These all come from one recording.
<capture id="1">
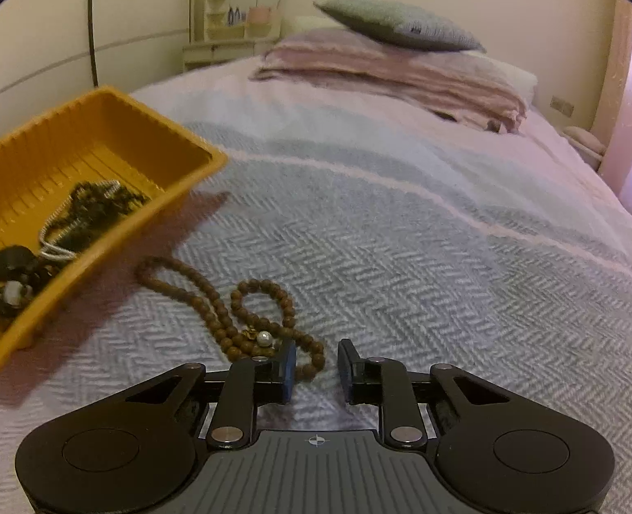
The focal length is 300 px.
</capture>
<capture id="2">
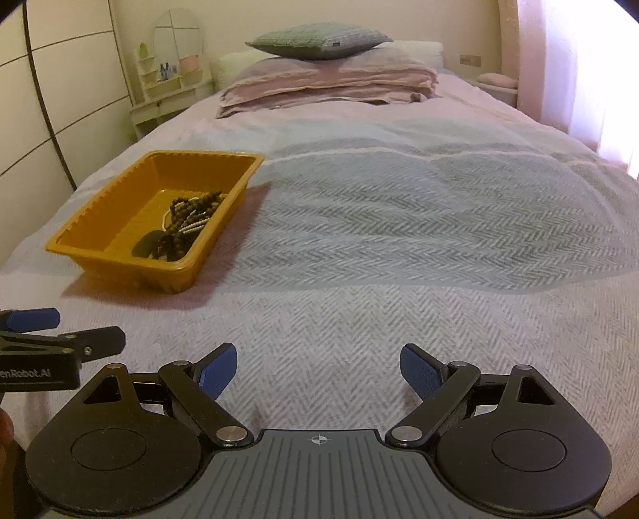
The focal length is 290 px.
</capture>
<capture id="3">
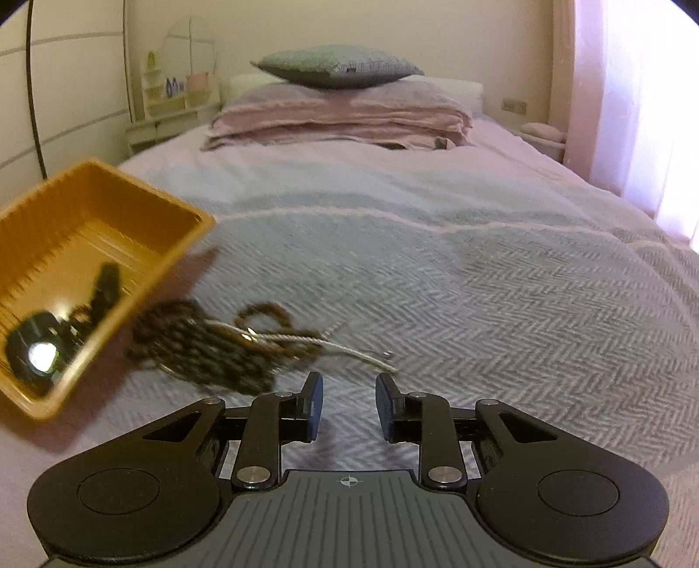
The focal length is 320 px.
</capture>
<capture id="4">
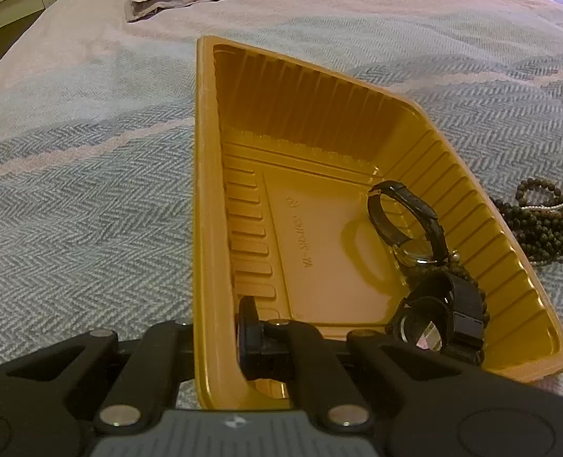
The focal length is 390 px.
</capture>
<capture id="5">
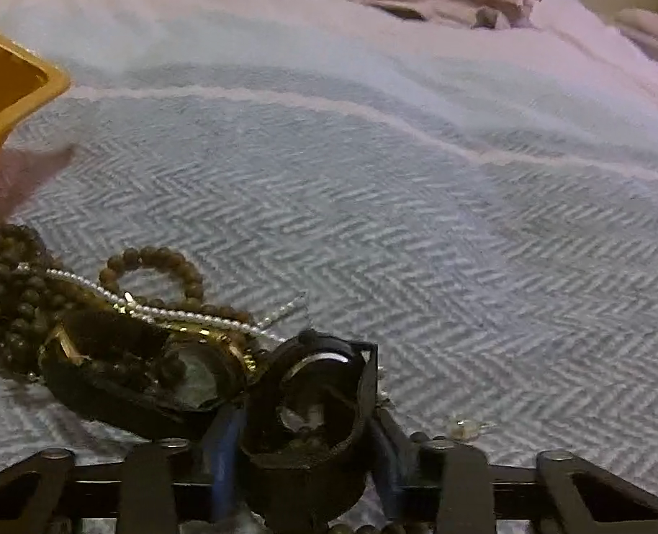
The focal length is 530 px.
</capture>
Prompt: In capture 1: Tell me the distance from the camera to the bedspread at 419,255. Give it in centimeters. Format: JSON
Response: {"answer_cm": 22.1}

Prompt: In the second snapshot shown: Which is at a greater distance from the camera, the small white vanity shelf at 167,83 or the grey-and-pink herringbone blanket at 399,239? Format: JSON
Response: {"answer": "small white vanity shelf"}

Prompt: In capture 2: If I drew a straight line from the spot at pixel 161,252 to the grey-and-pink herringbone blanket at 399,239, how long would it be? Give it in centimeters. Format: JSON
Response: {"answer_cm": 25.3}

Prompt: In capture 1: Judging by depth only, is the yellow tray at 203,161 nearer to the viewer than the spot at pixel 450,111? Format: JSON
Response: {"answer": true}

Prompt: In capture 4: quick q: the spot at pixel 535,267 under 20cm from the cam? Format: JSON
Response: {"answer": false}

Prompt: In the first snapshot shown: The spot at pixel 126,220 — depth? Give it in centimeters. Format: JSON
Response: {"answer_cm": 18.2}

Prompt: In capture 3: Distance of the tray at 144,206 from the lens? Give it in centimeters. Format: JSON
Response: {"answer_cm": 30.7}

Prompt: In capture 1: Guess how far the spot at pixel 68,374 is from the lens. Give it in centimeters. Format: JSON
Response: {"answer_cm": 12.8}

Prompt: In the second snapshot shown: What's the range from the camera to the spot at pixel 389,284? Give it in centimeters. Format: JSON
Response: {"answer_cm": 24.4}

